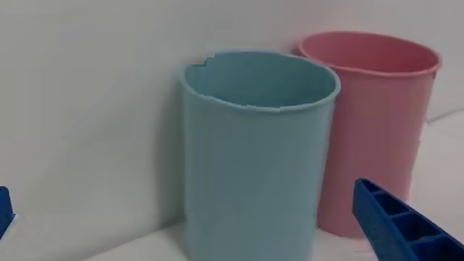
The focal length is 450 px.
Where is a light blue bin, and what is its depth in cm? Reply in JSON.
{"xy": [256, 147], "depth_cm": 40.3}
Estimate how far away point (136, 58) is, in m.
0.479
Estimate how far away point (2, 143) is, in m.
0.438
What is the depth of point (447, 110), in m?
0.826
